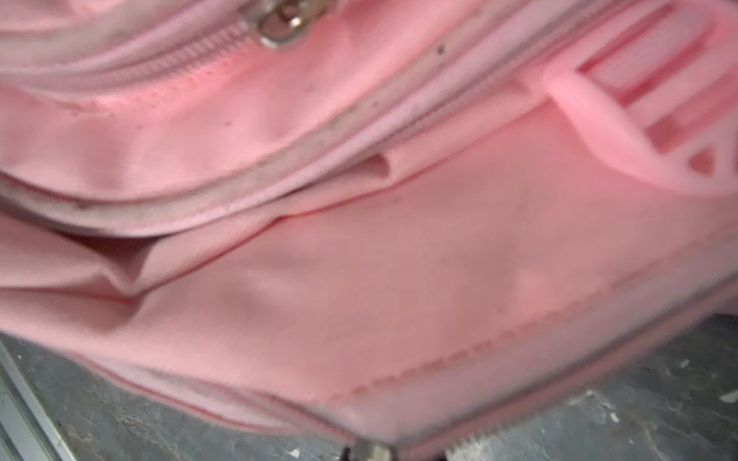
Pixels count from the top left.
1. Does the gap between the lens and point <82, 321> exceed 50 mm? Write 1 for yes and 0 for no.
1
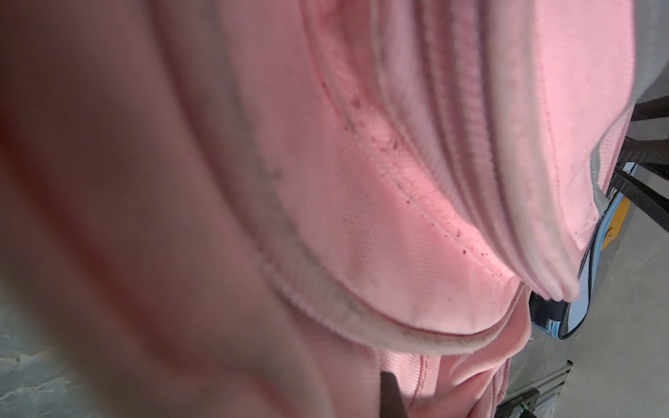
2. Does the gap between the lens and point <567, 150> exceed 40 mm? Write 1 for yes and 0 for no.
1
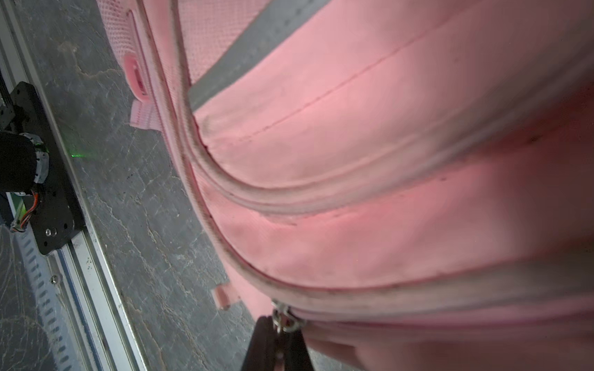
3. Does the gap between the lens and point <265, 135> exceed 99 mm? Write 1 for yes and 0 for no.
0
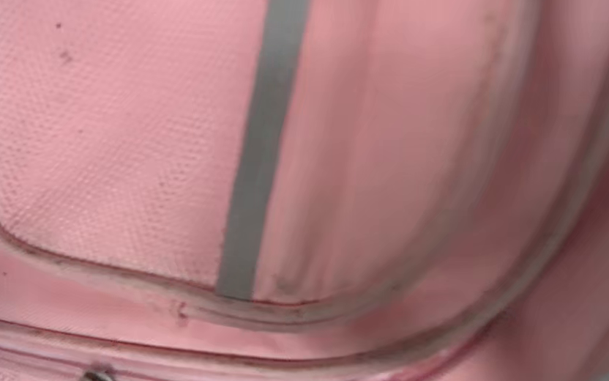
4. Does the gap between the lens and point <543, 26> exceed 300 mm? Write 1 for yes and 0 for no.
0
